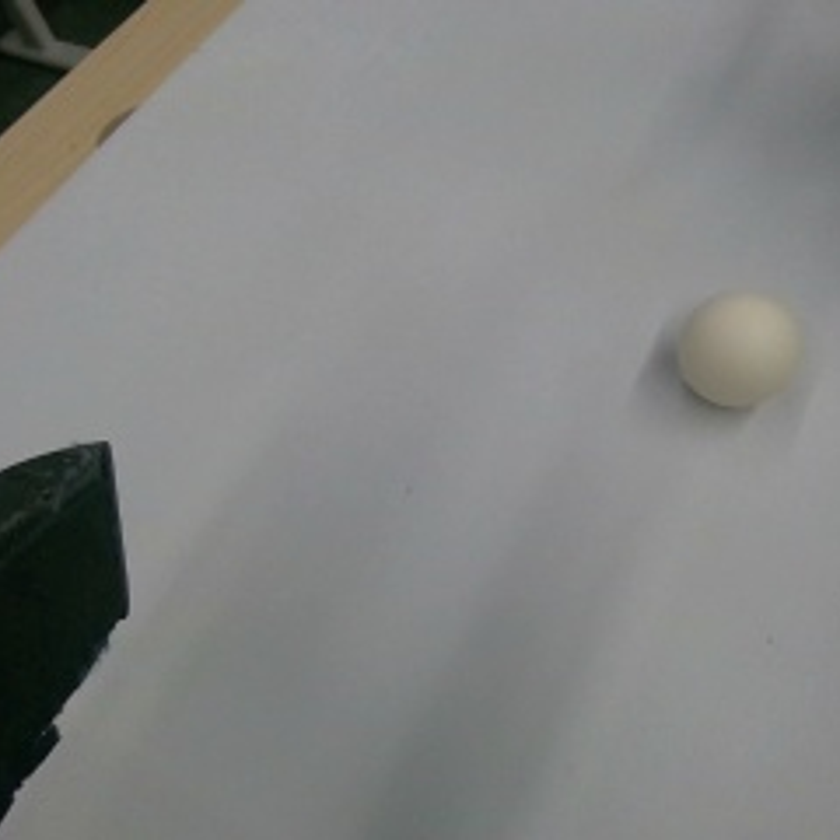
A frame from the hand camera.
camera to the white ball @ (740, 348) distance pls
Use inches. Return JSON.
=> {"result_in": 10}
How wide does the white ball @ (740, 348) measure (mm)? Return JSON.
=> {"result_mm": 39}
